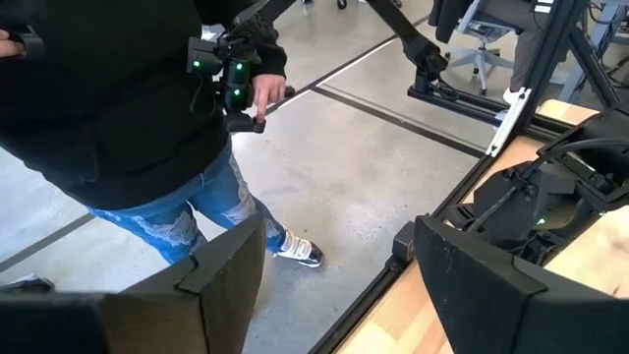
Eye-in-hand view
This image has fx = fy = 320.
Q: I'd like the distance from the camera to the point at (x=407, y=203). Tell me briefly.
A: Close to 1.68 metres.
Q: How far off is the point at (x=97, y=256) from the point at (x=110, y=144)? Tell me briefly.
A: Somewhere around 1.41 metres.
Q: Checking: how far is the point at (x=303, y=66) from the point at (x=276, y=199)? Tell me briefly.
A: The distance is about 1.64 metres.
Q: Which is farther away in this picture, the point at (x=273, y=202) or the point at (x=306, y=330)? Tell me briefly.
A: I'd go with the point at (x=273, y=202).
